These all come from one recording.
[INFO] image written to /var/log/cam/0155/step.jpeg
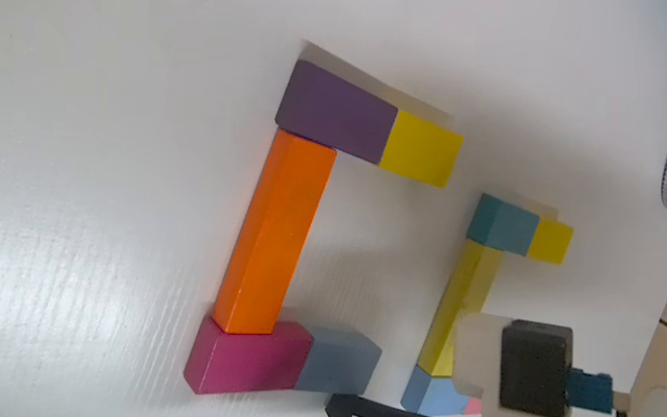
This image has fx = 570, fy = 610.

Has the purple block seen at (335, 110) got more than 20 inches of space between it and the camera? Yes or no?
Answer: No.
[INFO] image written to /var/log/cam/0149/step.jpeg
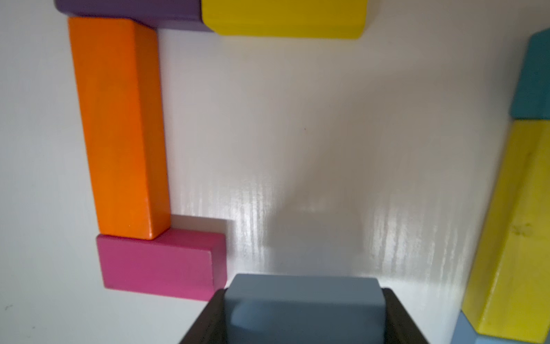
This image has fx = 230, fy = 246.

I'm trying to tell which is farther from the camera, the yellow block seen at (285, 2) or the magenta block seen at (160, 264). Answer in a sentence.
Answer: The magenta block is the farther one.
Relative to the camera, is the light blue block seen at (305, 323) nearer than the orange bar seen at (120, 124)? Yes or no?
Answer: Yes.
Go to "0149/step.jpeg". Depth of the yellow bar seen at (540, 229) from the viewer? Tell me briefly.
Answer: Estimated at 3.4 inches.
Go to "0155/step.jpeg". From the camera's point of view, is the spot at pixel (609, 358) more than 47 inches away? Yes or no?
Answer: No.
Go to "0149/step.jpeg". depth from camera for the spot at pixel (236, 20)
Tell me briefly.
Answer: 3.7 inches from the camera.
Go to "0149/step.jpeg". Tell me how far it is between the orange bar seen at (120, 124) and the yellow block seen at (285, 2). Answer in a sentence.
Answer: My estimate is 3.4 inches.
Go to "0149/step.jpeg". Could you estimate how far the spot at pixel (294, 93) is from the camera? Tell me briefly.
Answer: Around 4.2 inches.
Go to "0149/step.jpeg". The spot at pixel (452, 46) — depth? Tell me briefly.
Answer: Approximately 3.6 inches.
